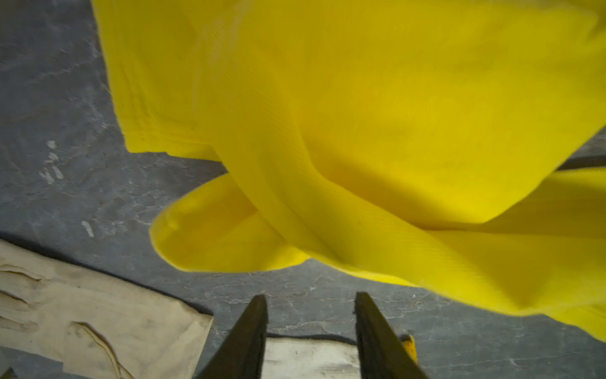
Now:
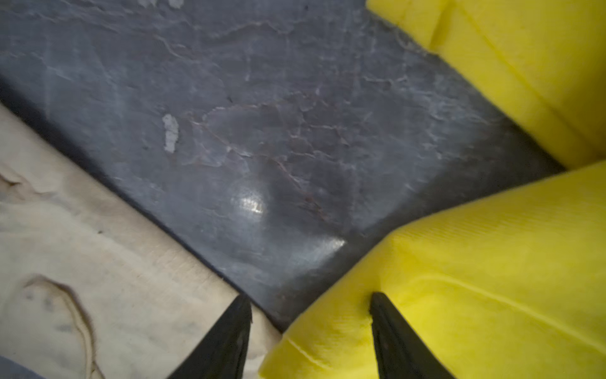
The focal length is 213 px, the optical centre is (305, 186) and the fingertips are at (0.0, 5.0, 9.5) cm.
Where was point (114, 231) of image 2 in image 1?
[85, 284]
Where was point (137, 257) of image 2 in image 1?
[102, 293]
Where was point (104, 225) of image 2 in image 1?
[79, 283]
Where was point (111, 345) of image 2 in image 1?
[121, 349]
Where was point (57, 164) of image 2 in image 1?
[50, 263]
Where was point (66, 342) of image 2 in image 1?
[97, 354]
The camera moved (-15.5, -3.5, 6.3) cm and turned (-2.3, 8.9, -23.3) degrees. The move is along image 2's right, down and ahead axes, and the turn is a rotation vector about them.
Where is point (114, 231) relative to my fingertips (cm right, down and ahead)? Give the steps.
In image 1: (85, 284)
Lens distortion: small
Corrected for the turn = (85, 284) rotated by (2.3, -8.9, 23.3) degrees = (-20, 173)
Disparity in x = -20 − 114 = -134 px
Pixels from centre = -20 − 305 = -325 px
Depth = (focal length × move right − pixels from centre × move ahead) / disparity = (213 × (-15.5) − (-325) × 6.3) / (-134) = (-3301.5 − (-2047.5)) / (-134) = -1254 / (-134) = 9.4 cm
Right of the camera ≈ -8.5 cm
Down from the camera ≈ 1.8 cm
From the fingertips = (right, down, depth) − fingertips = (-8.5, 1.8, 9.4) − (0.0, 5.0, 9.5) = (-8.5, -3.2, -0.1) cm
Is that point where the fingertips would close? no
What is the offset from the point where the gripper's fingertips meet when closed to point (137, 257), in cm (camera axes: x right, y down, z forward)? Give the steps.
In image 1: (102, 293)
Lens distortion: small
Corrected for the turn = (102, 293) rotated by (2.3, -8.9, 23.3) degrees = (-1, 191)
Disparity in x = -1 − 137 = -138 px
Pixels from centre = -1 − 305 = -306 px
Depth = (focal length × move right − pixels from centre × move ahead) / disparity = (213 × (-15.5) − (-306) × 6.3) / (-138) = (-3301.5 − (-1927.8)) / (-138) = -1373.7 / (-138) = 10.0 cm
Right of the camera ≈ -8.0 cm
Down from the camera ≈ 3.1 cm
From the fingertips = (right, down, depth) − fingertips = (-8.0, 3.1, 10.0) − (0.0, 5.0, 9.5) = (-8.0, -1.9, 0.5) cm
Is that point where the fingertips would close? no
